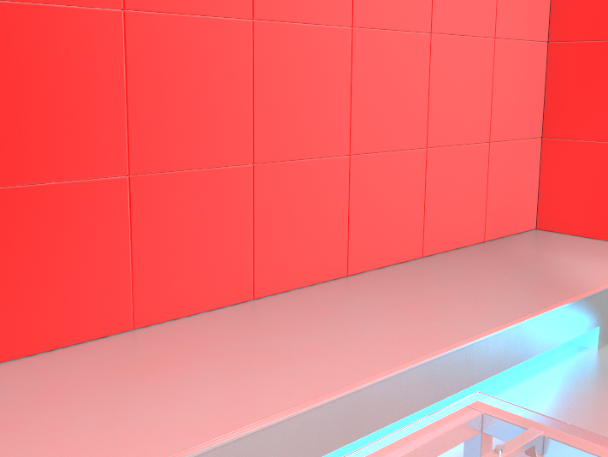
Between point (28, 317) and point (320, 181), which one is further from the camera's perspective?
point (320, 181)

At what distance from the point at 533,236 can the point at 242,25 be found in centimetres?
210

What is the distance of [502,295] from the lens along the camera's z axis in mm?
2876

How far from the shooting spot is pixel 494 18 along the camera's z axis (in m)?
3.58

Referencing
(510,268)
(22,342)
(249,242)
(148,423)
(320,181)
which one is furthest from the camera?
(510,268)

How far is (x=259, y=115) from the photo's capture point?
268cm

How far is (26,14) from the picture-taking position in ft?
6.77

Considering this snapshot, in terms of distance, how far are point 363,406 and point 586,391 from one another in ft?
3.30

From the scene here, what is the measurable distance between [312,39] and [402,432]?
2192 mm

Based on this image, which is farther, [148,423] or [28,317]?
[28,317]

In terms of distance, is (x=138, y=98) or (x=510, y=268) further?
(x=510, y=268)

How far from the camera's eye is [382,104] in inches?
123

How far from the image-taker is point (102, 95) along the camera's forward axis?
7.39 feet

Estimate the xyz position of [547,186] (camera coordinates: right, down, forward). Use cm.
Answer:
(131, -22, 405)

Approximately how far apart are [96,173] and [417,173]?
1.56 m

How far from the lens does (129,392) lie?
1.98 m

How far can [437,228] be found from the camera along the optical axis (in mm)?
3512

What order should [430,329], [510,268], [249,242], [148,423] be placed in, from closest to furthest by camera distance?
[148,423] < [430,329] < [249,242] < [510,268]

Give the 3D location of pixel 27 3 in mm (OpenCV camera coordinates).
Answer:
(-753, -612, 2062)

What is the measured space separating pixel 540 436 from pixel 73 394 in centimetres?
145

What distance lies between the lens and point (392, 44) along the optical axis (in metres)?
3.10

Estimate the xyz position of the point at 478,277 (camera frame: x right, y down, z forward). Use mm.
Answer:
(721, 203, 3131)

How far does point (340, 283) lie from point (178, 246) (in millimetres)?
769
